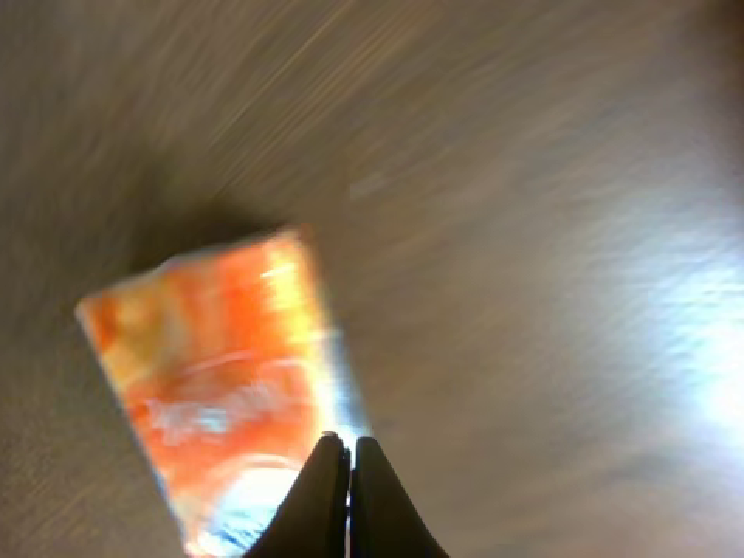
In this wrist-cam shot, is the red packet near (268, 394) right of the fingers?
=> no
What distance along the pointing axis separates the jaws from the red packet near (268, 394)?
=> around 1.4 in
